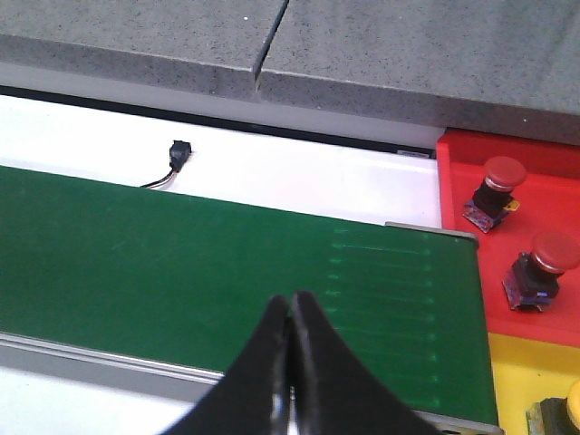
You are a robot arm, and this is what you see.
What move, in inches along the camera axes (x right, y down, z forward), would bring the gripper's fingertips exactly to the small black connector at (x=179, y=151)?
-5.0, -3.8, 15.8
hey, could you tell me where the domed red button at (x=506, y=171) is compared to the gripper's fingertips? i'd like x, y, z in inches, with the camera's axes being x right, y down, z forward.
7.9, -2.5, 11.8
